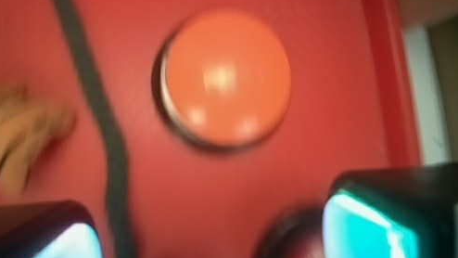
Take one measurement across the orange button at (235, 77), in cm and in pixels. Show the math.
Actual size ≈ 7.2 cm
Edge pixels: (160, 77), (290, 77)
Size in the image = 290 − 160 = 130 px
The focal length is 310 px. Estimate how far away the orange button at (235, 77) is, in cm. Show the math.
Depth = focal length × actual size ÷ size in the image = 310 × 7.2 ÷ 130 = 17.2 cm
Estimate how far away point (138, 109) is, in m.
0.189
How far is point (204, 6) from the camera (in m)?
0.202
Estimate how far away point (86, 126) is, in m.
0.182
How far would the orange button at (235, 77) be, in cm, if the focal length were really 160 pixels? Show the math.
Depth = focal length × actual size ÷ size in the image = 160 × 7.2 ÷ 130 = 8.9 cm
